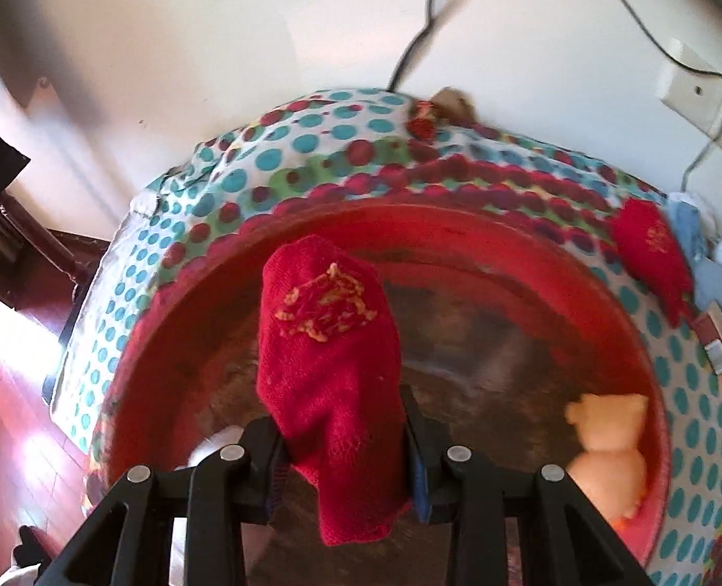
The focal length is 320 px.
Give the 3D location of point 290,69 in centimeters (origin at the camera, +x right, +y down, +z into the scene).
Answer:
(-7.9, -26.8, 30.6)

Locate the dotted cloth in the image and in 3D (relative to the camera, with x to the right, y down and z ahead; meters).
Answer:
(298,156), at (-0.052, -0.117, 0.251)

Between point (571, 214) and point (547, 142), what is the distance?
11.9 cm

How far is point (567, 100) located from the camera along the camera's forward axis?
0.773 feet

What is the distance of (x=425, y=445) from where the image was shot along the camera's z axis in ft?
0.26

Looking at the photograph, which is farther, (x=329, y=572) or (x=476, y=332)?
(x=476, y=332)

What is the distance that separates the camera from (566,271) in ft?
0.54

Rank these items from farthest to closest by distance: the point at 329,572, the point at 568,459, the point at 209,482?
the point at 568,459, the point at 329,572, the point at 209,482

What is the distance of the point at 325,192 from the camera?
9.93 inches

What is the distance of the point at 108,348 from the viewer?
1.151 feet

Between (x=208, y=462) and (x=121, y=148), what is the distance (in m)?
0.72

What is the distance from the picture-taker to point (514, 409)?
0.16 meters

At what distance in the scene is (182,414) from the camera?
16.4 centimetres

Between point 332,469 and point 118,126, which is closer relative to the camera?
point 332,469

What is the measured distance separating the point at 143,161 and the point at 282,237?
0.57 m

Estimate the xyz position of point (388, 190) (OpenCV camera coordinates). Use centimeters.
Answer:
(2.2, -8.2, 24.5)

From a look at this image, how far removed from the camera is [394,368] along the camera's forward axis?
10.7 cm

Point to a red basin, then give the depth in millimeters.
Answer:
[453, 229], 194 millimeters

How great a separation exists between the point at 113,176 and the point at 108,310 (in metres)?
0.43

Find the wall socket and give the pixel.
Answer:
[697, 99]
